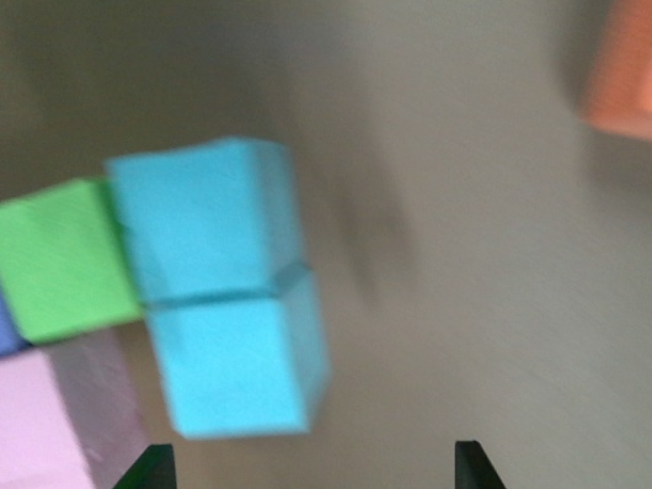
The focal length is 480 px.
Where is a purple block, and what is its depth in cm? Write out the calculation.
Pixel: (12, 410)
Endpoints: (23, 352), (56, 472)
Span in the image = sqrt((56 - 23)^2 + (472 - 352)^2) = 124 px
Actual span ≈ 6.0 cm
Depth = focal length * actual span / span in the image = 480 * 6.0 / 124 = 23.2 cm
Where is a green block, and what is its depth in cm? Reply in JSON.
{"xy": [57, 272], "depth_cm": 20.3}
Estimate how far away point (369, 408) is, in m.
0.268
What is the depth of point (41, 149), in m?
0.260
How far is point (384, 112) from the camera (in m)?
0.234
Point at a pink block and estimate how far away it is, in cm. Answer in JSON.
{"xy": [19, 439], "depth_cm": 22.2}
